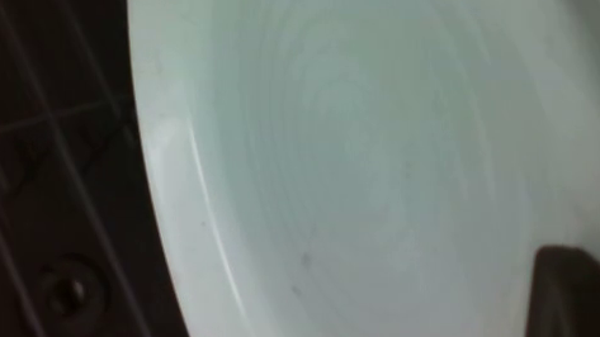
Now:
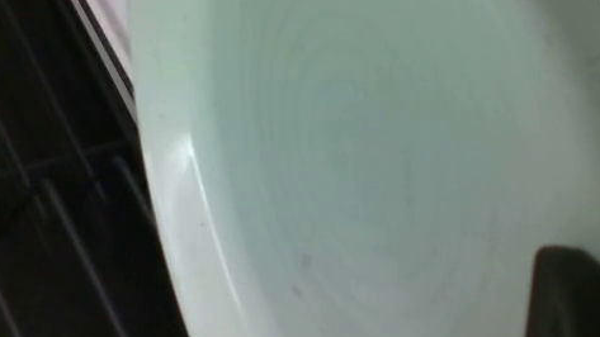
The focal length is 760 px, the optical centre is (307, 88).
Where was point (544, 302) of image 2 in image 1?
on the gripper
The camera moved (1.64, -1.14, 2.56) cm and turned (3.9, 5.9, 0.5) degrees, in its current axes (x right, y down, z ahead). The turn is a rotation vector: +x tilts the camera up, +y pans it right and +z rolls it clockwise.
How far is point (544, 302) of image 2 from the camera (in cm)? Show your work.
In image 1: it moves with the camera, so can't triangulate
Depth by eye ≈ 10.7 cm
